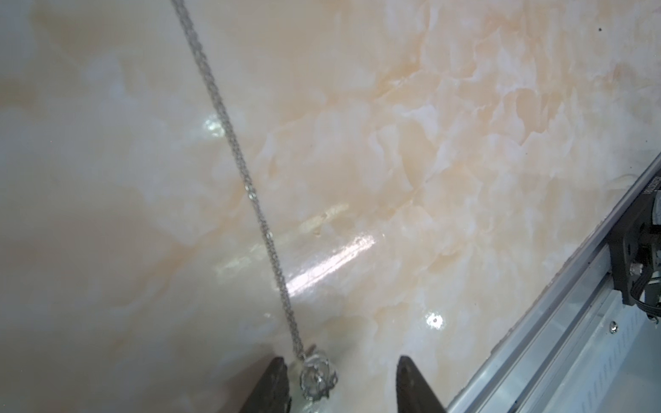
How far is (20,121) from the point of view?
6.8 centimetres

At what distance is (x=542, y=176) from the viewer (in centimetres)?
17.8

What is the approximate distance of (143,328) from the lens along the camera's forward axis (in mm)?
80

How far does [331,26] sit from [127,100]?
0.228 feet

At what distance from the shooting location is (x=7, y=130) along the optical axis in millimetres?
68

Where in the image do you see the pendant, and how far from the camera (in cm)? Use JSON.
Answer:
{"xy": [317, 377], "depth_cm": 10.5}

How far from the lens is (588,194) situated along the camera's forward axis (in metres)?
0.21

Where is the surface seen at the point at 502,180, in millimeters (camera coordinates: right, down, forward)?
(97, -14, 157)

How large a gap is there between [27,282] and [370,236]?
0.10 meters

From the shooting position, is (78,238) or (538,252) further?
(538,252)

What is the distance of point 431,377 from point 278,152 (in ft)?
0.39

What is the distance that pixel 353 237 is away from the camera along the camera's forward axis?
0.365 ft

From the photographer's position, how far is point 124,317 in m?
0.08

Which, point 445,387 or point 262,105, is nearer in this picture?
point 262,105

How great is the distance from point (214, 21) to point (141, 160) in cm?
4.4

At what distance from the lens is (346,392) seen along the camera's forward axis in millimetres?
111

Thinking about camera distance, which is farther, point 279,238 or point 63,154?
point 279,238

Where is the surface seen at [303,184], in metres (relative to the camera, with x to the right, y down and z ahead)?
(-0.009, -0.007, 0.101)

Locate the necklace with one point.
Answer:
[243, 171]
